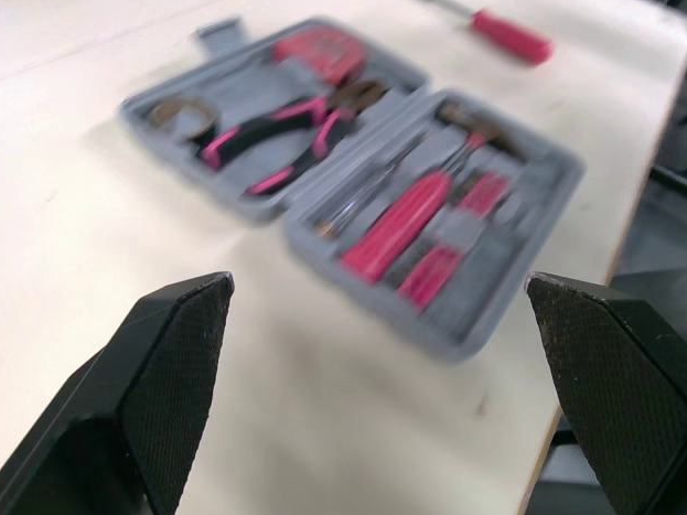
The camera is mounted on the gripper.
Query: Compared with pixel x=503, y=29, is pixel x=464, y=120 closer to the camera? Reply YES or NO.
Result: YES
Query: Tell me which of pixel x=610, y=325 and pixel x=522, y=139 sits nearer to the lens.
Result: pixel x=610, y=325
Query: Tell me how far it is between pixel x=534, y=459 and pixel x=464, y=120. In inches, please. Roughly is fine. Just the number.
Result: 9
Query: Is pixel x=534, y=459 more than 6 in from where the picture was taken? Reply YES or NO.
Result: YES
